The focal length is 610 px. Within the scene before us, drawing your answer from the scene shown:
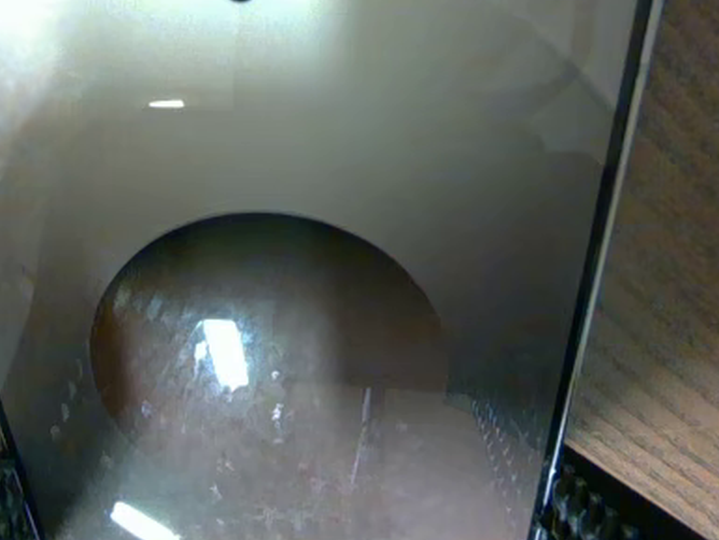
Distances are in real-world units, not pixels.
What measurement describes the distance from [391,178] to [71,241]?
37 mm

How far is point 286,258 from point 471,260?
0.021 meters

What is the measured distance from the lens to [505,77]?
63mm

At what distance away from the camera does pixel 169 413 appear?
78mm

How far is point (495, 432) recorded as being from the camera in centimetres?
8.2

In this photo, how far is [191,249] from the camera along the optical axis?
2.70 inches

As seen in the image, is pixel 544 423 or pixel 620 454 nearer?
pixel 544 423

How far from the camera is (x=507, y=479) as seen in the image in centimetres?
8.6

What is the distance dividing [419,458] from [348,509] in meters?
0.013

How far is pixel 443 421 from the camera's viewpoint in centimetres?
8.1

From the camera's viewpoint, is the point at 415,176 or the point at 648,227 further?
the point at 648,227

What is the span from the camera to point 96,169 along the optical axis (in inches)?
2.48

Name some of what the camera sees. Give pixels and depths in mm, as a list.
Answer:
- phone (253, 299): 72 mm

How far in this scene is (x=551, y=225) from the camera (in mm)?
71

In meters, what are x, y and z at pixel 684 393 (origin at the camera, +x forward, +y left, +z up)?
(0.104, -0.052, -0.020)

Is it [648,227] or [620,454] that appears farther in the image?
[620,454]

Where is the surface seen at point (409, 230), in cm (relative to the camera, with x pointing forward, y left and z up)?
(6.9, -0.5, 0.4)
